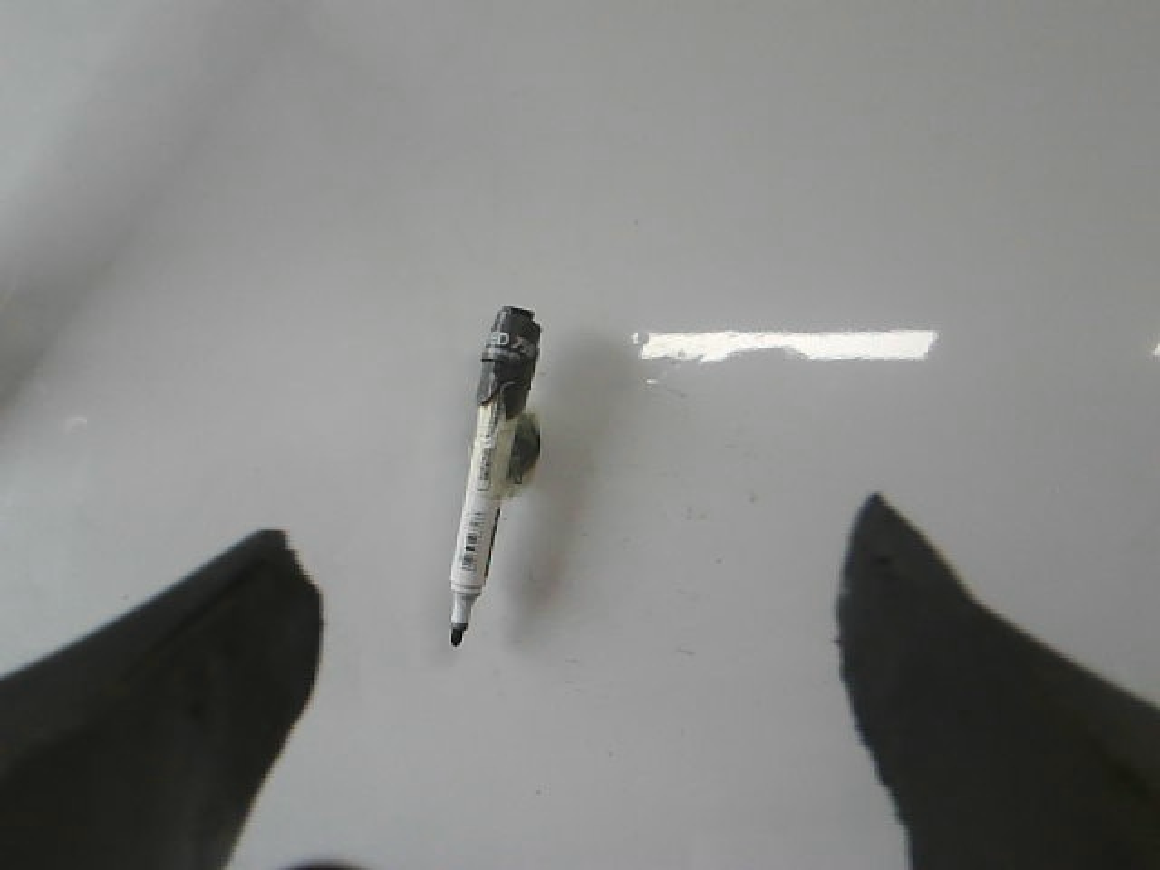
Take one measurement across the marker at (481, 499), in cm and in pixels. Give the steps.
Real span ≈ 13.7 cm
Endpoints: (453, 644), (519, 309)
Apparent span = √((519 - 453)² + (644 - 309)²) = 341 px
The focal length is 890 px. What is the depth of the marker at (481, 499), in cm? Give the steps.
Distance = focal length × real span / apparent span = 890 × 13.7 / 341 = 35.8 cm
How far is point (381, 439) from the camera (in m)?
0.377
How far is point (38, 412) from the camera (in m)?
0.380
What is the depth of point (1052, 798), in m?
0.076
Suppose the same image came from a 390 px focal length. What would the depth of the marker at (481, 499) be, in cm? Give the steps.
Distance = focal length × real span / apparent span = 390 × 13.7 / 341 = 15.7 cm
